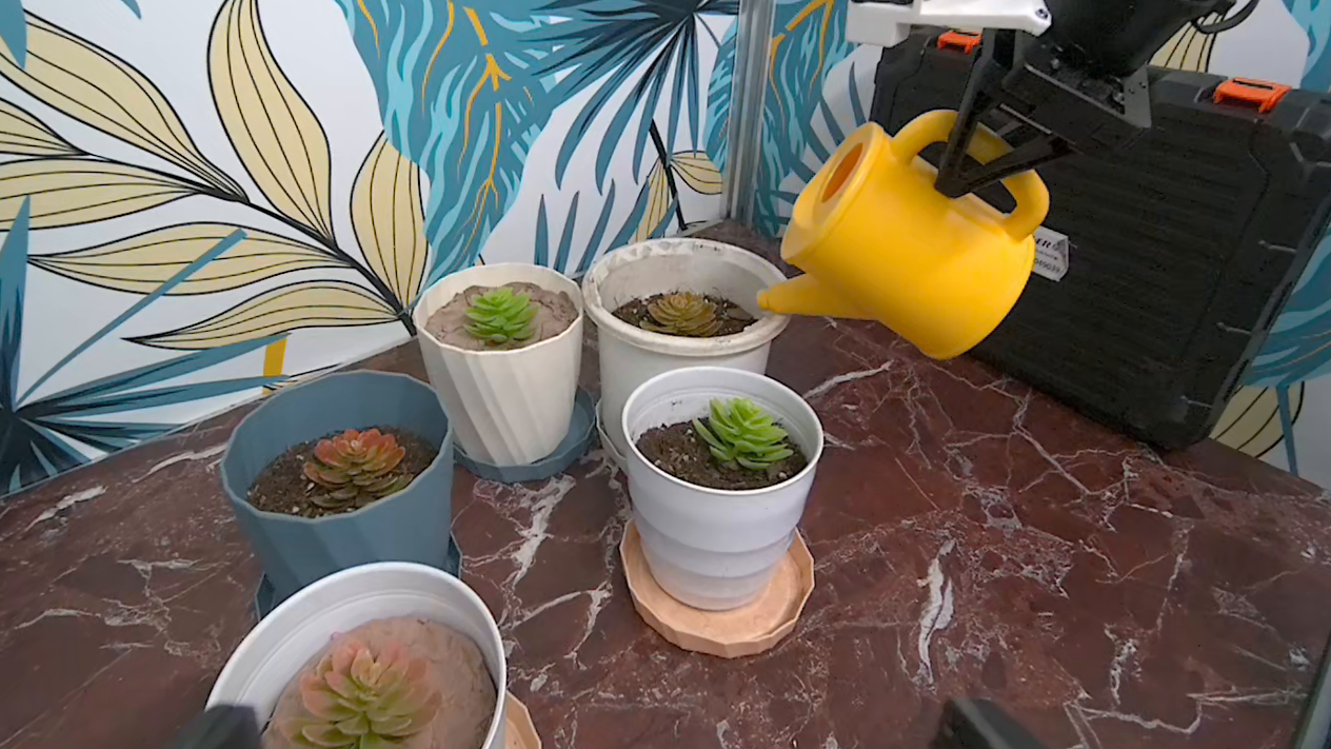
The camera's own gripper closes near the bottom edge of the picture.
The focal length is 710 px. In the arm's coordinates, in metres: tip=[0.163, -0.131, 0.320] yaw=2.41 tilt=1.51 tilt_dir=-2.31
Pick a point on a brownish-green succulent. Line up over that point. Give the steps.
Brownish-green succulent: at (369, 696)
Where the gripper would land: below the image
Gap right in the image ≈ -0.093 m
Gap up in the image ≈ 0.135 m
Image right, in the arm's axes = (cos(yaw), sin(yaw)) = (cos(2.41), sin(2.41)) = (-0.744, 0.668)
Image up, in the arm's axes = (-sin(yaw), cos(yaw)) = (-0.668, -0.744)
Move = gap right × image right + gap up × image up = -0.093 × (-0.744, 0.668) + 0.135 × (-0.668, -0.744) = (-0.021, -0.163) m
Target = tip + move = (0.163, -0.131) + (-0.021, -0.163) = (0.142, -0.294) m
Length of the move = √((-0.021)² + (-0.163)²) = 0.164 m
Lined up to begin with (within 0.02 m)? 0.164 ≥ 0.02, so no
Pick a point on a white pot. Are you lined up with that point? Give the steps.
White pot: at (713, 534)
Where the gripper would land: below the image
Gap right in the image ≈ 0.080 m
Gap up in the image ≈ 0.255 m
Image right, in the arm's axes = (cos(yaw), sin(yaw)) = (cos(2.41), sin(2.41)) = (-0.744, 0.668)
Image up, in the arm's axes = (-sin(yaw), cos(yaw)) = (-0.668, -0.744)
Move = gap right × image right + gap up × image up = 0.080 × (-0.744, 0.668) + 0.255 × (-0.668, -0.744) = (-0.230, -0.136) m
Target = tip + move = (0.163, -0.131) + (-0.230, -0.136) = (-0.067, -0.267) m
Length of the move = √((-0.230)² + (-0.136)²) = 0.267 m
Lined up (within 0.02 m)? 0.267 ≥ 0.02, so no
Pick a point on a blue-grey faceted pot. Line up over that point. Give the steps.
Blue-grey faceted pot: at (355, 398)
Where the gripper would land: below the image
Gap right in the image ≈ -0.162 m
Gap up in the image ≈ 0.351 m
Image right, in the arm's axes = (cos(yaw), sin(yaw)) = (cos(2.41), sin(2.41)) = (-0.744, 0.668)
Image up, in the arm's axes = (-sin(yaw), cos(yaw)) = (-0.668, -0.744)
Move = gap right × image right + gap up × image up = -0.162 × (-0.744, 0.668) + 0.351 × (-0.668, -0.744) = (-0.114, -0.369) m
Target = tip + move = (0.163, -0.131) + (-0.114, -0.369) = (0.049, -0.500) m
Length of the move = √((-0.114)² + (-0.369)²) = 0.386 m
Lined up to begin with (within 0.02 m)? 0.386 ≥ 0.02, so no
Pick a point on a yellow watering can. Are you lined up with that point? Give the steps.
Yellow watering can: at (909, 258)
Where the gripper would land: below the image
Gap right in the image ≈ 0.189 m
Gap up in the image ≈ 0.324 m
Image right, in the arm's axes = (cos(yaw), sin(yaw)) = (cos(2.41), sin(2.41)) = (-0.744, 0.668)
Image up, in the arm's axes = (-sin(yaw), cos(yaw)) = (-0.668, -0.744)
Move = gap right × image right + gap up × image up = 0.189 × (-0.744, 0.668) + 0.324 × (-0.668, -0.744) = (-0.357, -0.115) m
Target = tip + move = (0.163, -0.131) + (-0.357, -0.115) = (-0.194, -0.246) m
Length of the move = √((-0.357)² + (-0.115)²) = 0.375 m
Lined up (within 0.02 m)? 0.375 ≥ 0.02, so no
